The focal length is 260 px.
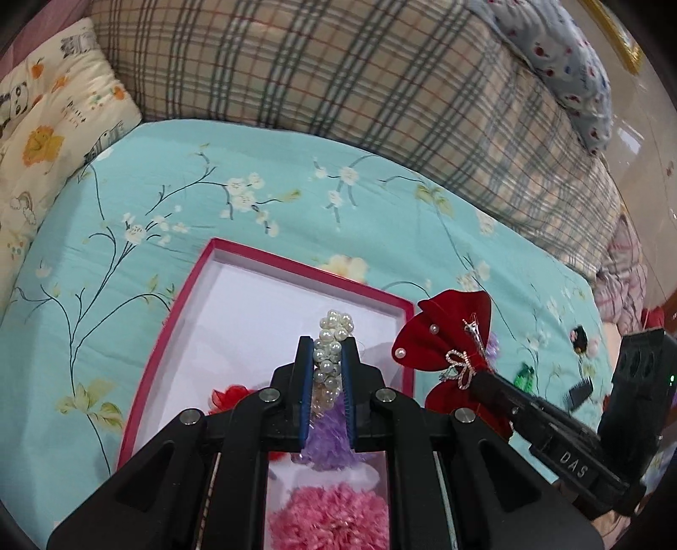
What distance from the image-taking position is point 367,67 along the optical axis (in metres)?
0.25

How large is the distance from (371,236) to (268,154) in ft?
0.54

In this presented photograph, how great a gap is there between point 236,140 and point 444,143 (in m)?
0.30

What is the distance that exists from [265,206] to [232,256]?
7.1 cm

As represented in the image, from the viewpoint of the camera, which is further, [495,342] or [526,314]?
[526,314]

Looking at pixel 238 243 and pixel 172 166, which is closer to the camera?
pixel 238 243

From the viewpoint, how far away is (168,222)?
0.748 feet

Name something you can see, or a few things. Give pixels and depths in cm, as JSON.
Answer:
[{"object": "red box", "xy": [178, 313], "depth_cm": 18.5}]

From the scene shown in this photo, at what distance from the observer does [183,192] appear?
0.24 metres

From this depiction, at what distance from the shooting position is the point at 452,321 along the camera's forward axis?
172 millimetres

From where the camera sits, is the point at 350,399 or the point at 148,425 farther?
the point at 148,425

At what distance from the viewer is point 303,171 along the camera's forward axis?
0.992ft

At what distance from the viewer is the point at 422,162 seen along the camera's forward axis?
1.183ft

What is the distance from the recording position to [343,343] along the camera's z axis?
0.12 meters

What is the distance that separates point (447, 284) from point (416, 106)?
248 millimetres

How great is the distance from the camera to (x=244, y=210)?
0.859ft

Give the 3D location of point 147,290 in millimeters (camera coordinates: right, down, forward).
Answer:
(-162, 11, 198)

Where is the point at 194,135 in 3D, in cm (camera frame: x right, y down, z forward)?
(-17.4, -18.9, 27.9)
